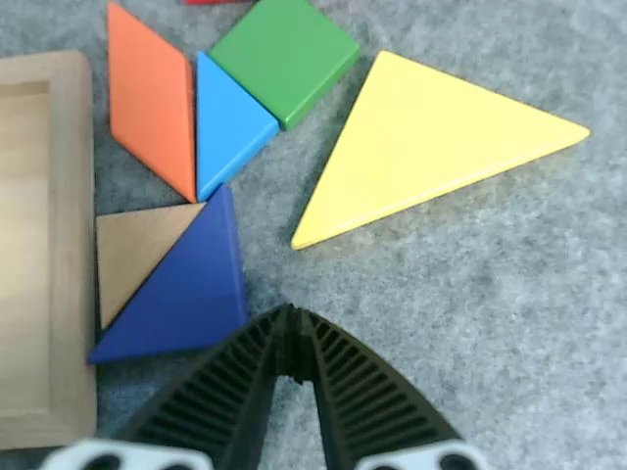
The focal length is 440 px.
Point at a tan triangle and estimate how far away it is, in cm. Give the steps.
Location: (132, 250)
Opposite edges: (97, 221), (154, 267)
Size in the image = sqrt((154 - 97)^2 + (267 - 221)^2) = 73 px
Actual size ≈ 2.2 cm
Depth = focal length * actual size / size in the image = 440 * 2.2 / 73 = 13.3 cm
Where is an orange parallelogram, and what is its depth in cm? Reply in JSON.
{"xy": [150, 98], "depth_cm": 13.8}
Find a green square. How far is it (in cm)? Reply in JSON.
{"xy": [285, 58], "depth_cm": 13.9}
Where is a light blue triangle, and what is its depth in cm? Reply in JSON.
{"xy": [227, 121], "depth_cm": 13.5}
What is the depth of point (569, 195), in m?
0.14
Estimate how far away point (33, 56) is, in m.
0.14
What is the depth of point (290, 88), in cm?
13.7
